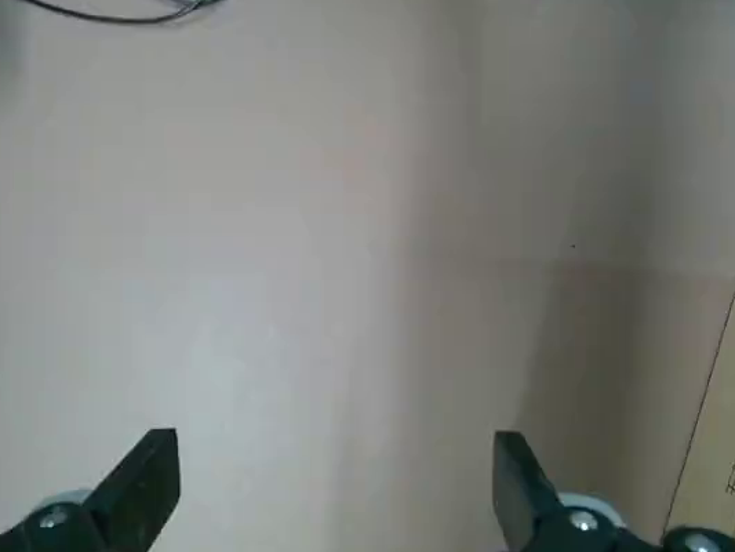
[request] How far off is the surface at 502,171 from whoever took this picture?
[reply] Around 23.2 in.
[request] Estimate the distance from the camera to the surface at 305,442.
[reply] Around 23.5 in.
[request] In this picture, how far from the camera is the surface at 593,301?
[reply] Around 23.7 in.
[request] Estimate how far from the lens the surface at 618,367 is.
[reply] Around 23.9 in.
